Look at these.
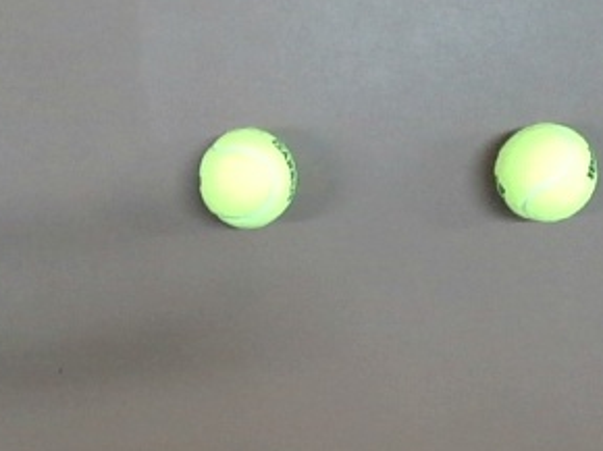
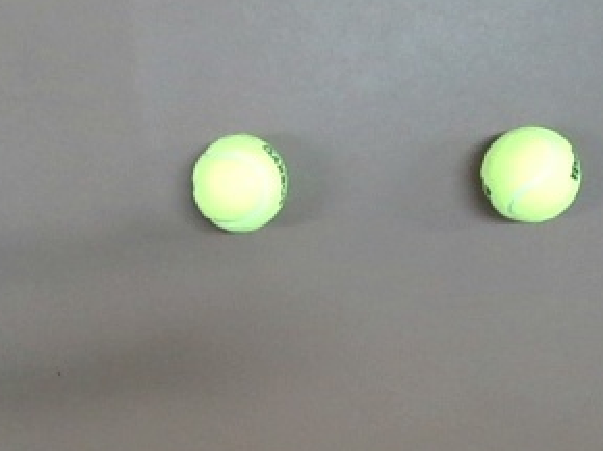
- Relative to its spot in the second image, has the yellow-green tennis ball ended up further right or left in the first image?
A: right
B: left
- B
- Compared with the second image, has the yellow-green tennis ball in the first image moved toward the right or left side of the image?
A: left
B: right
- A
